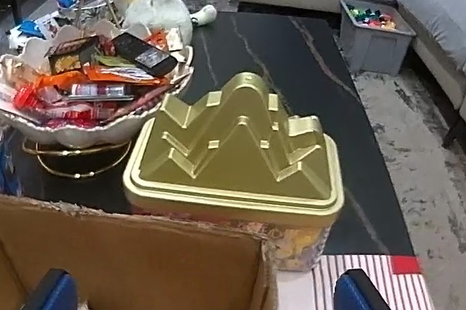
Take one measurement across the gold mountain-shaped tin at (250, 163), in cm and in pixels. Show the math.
True size ≈ 19.5 cm
Opposite edges: (147, 121), (342, 201)
Size in pixels = sqrt((342 - 147)^2 + (201 - 121)^2) = 211 px
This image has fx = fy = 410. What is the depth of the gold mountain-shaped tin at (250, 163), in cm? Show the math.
Depth = focal length * true size / size in pixels = 410 * 19.5 / 211 = 37.9 cm
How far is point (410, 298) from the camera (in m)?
0.398
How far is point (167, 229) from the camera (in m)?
0.285
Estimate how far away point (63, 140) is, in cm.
45.1
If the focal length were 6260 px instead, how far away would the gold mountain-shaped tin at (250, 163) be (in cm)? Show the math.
Depth = focal length * true size / size in pixels = 6260 * 19.5 / 211 = 578.5 cm
